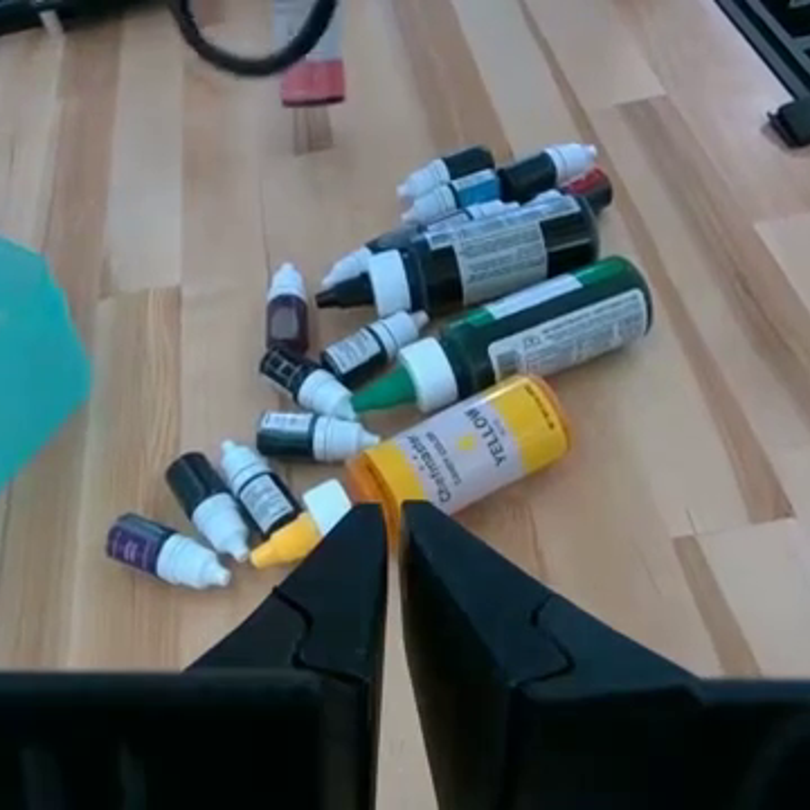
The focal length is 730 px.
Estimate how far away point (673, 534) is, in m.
0.26
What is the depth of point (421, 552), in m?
0.09
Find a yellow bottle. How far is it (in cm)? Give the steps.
Location: (491, 439)
Endpoints: (438, 415), (480, 497)
Span in the image = √((480 − 438)² + (497 − 415)²) = 92 px
True span ≈ 3.2 cm
Distance = focal length × true span ÷ span in the image = 730 × 3.2 ÷ 92 = 25.4 cm
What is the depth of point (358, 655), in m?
0.06
